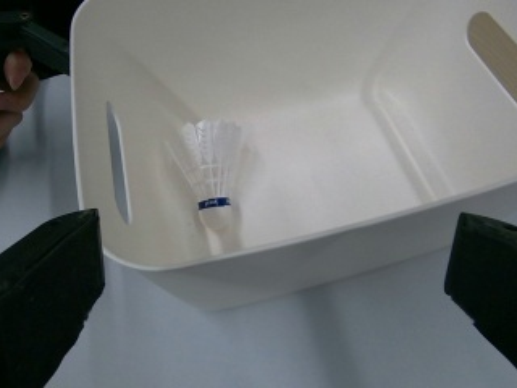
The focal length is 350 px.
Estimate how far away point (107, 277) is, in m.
0.281
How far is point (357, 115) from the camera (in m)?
0.330
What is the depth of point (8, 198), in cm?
31.9
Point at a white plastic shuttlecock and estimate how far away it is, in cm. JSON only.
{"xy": [204, 157], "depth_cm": 29.4}
